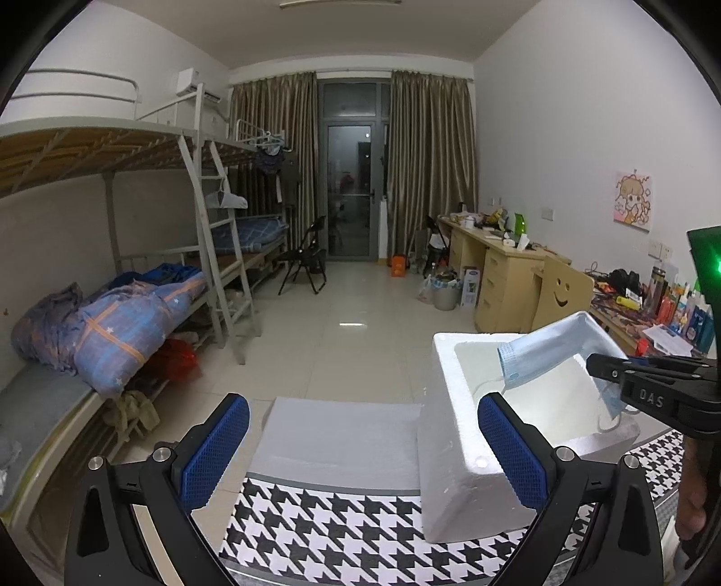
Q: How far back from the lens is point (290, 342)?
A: approximately 1.956 meters
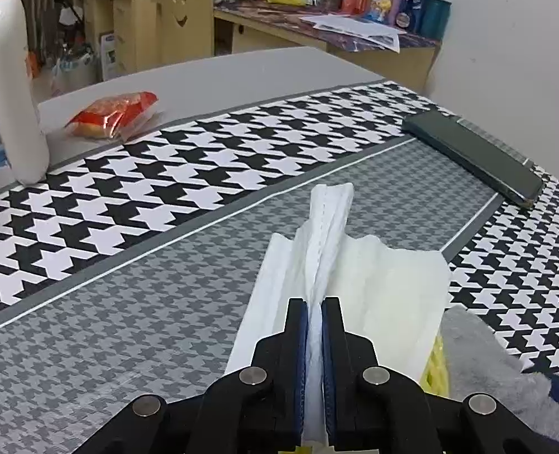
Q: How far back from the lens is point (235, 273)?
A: approximately 0.185 meters
